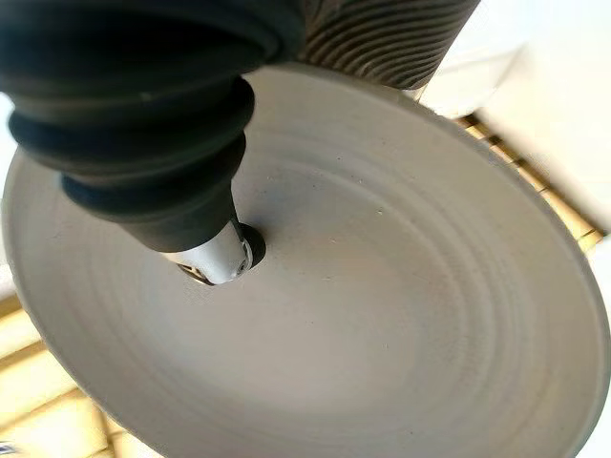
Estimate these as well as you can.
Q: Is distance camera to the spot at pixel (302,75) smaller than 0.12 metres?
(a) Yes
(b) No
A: a
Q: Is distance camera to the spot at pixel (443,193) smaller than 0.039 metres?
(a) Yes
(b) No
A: b
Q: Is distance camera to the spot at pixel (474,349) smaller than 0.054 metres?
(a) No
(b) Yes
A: a
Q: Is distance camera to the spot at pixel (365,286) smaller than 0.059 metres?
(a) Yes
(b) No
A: b
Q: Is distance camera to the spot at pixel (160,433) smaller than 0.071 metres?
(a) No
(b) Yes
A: a
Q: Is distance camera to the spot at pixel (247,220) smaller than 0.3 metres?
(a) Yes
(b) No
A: a
